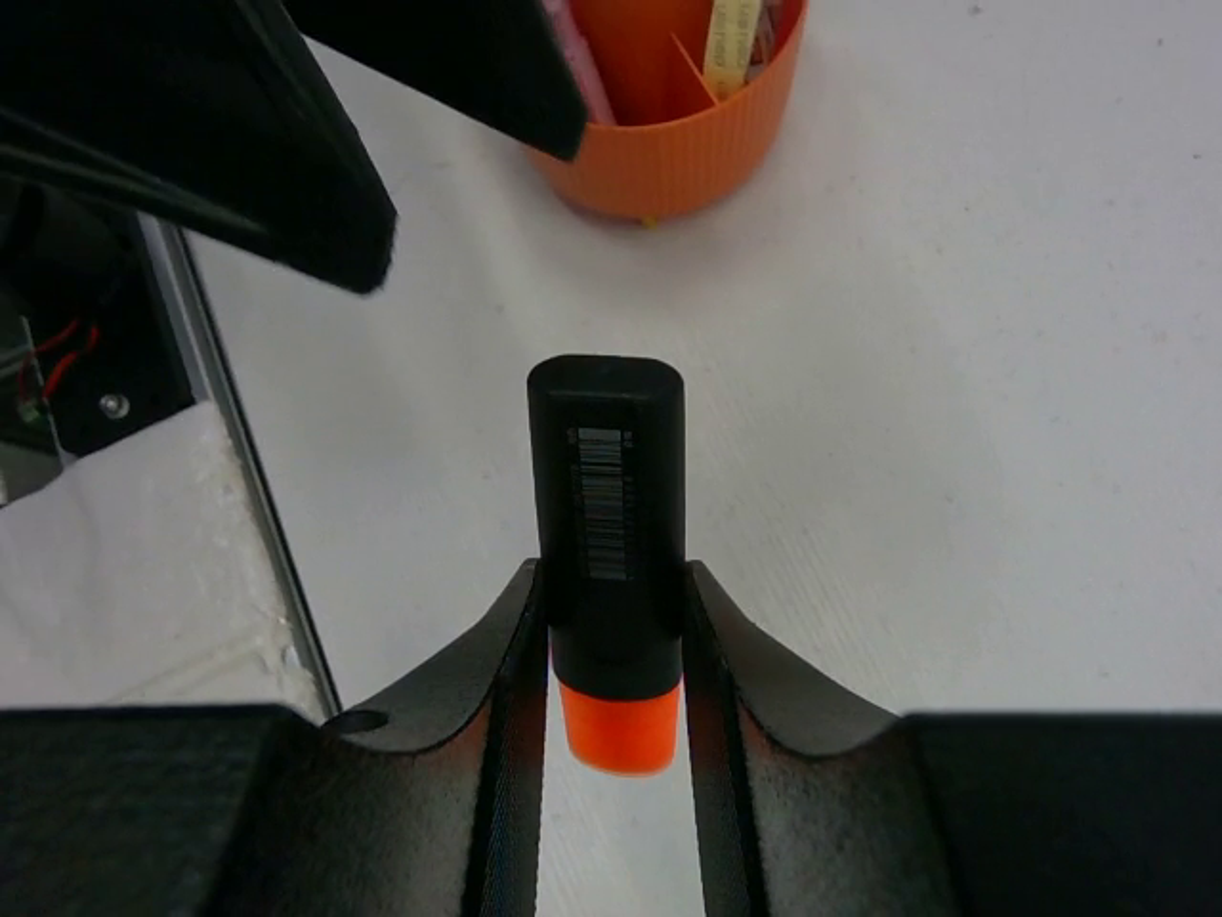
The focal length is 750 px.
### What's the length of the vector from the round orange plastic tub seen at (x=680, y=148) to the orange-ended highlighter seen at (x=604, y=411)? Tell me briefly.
Around 24.9 centimeters.

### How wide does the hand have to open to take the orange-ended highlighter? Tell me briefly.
Approximately 2.5 centimeters.

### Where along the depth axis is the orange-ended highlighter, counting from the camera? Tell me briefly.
Roughly 11.5 centimeters from the viewpoint.

